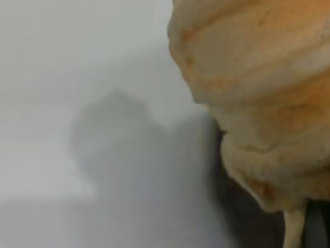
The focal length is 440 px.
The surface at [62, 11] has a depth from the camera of 351 mm.
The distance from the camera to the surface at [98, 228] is 315 mm.
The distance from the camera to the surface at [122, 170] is 329 mm.
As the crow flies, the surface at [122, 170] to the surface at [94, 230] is 46 mm.
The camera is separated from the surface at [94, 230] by 314 mm.
